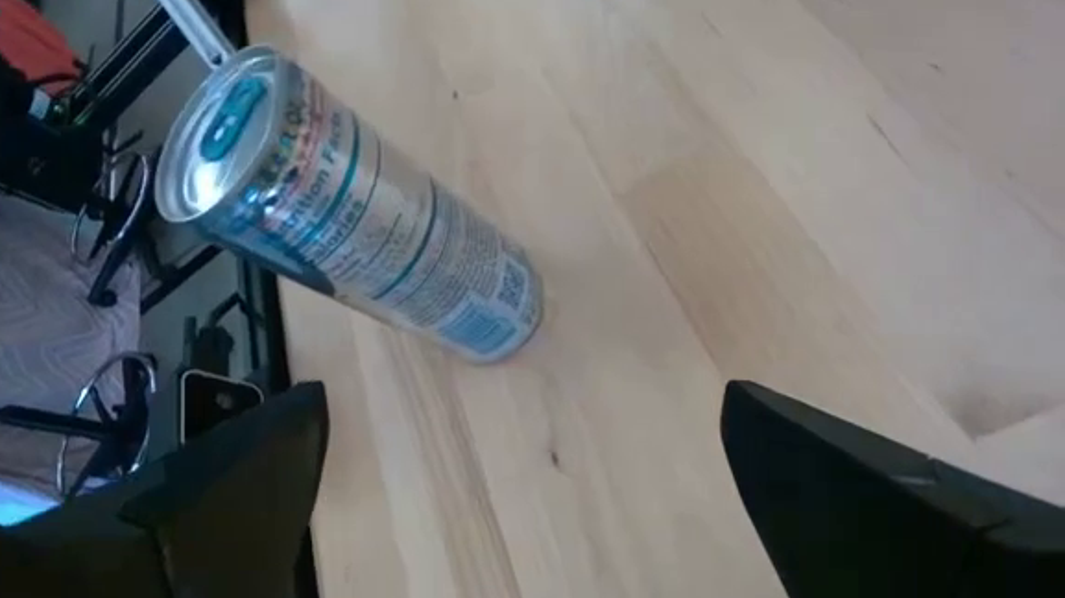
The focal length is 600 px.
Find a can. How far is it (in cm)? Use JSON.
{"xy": [346, 202], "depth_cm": 16.1}
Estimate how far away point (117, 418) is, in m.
1.648
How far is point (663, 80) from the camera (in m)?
0.252
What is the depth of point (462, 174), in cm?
29.9
